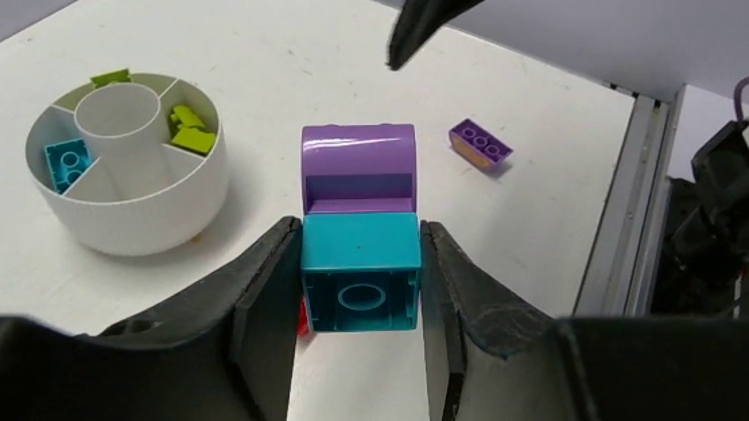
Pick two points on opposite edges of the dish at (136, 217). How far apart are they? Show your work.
Physical size ≈ 14.1 cm
Edges: (111, 83), (147, 255)
Size in the image = √((147 − 111)² + (255 − 83)²) = 176 px
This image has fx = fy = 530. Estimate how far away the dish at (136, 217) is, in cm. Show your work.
Distance = focal length × physical size / size in the image = 530 × 14.1 / 176 = 42.5 cm
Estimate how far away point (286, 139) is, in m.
0.565
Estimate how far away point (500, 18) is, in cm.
74.8
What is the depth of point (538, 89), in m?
0.659
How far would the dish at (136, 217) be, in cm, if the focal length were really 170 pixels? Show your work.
Distance = focal length × physical size / size in the image = 170 × 14.1 / 176 = 13.6 cm
